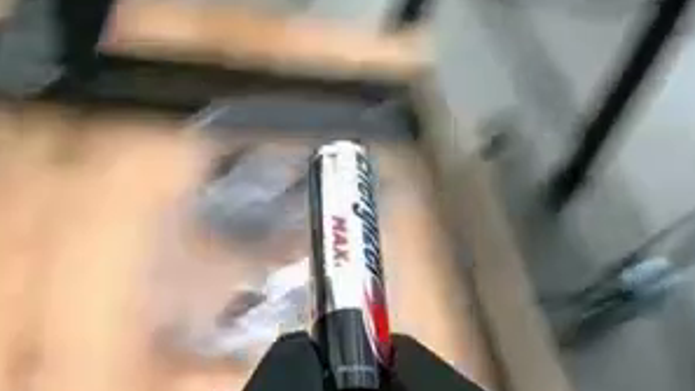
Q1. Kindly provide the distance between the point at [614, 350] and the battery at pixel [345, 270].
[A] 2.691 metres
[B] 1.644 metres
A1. [B]

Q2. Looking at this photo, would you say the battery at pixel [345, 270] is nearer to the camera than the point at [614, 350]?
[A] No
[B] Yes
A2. [B]

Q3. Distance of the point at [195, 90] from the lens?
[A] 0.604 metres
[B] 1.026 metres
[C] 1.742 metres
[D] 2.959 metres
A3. [A]

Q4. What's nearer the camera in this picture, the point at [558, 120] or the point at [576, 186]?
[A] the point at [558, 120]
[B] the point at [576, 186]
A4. [B]

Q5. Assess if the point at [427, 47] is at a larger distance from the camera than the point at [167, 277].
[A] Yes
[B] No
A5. [A]

